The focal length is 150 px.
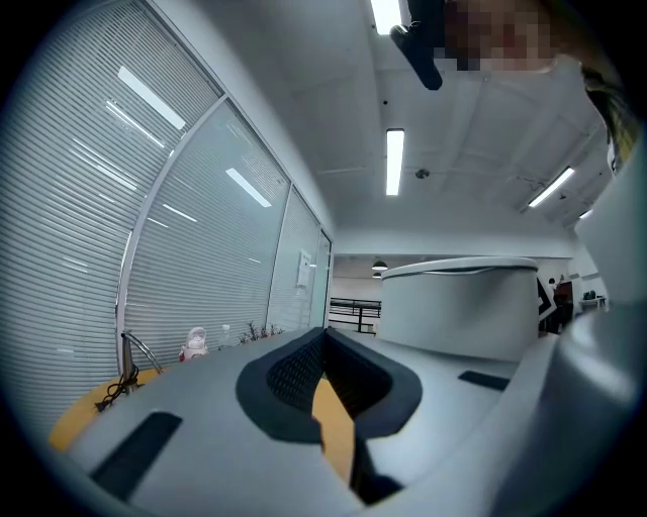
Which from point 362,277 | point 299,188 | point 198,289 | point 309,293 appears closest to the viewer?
point 198,289

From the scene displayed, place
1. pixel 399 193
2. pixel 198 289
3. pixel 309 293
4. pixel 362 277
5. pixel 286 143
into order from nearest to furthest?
1. pixel 198 289
2. pixel 286 143
3. pixel 309 293
4. pixel 399 193
5. pixel 362 277

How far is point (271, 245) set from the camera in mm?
1351

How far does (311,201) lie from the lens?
7.308 ft

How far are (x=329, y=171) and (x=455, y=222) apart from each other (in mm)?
3182

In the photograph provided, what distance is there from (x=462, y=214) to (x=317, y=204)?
352.3cm

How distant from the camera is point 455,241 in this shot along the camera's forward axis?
282.2 cm

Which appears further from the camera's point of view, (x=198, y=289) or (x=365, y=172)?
(x=365, y=172)

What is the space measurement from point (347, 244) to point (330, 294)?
3.944 feet

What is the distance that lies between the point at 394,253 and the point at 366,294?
275.1 cm

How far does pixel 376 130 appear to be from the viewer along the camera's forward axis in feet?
6.269

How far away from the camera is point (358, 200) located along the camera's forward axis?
3.596 m

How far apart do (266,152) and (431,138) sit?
264.6cm

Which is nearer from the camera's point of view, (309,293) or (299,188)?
(299,188)

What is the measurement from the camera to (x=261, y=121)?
1.036 m

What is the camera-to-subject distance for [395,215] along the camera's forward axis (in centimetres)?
338.9

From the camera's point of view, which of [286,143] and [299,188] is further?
[299,188]

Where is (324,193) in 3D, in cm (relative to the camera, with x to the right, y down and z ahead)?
(0.1, -120.8, 276.9)

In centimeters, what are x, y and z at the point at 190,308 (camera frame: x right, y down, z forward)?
(-71.7, 28.0, 64.0)

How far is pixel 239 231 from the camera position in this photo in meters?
0.983

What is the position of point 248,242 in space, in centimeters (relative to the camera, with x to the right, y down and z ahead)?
(-56.9, -10.4, 107.3)

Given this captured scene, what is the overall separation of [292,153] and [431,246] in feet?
10.609

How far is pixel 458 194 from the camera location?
9.427ft
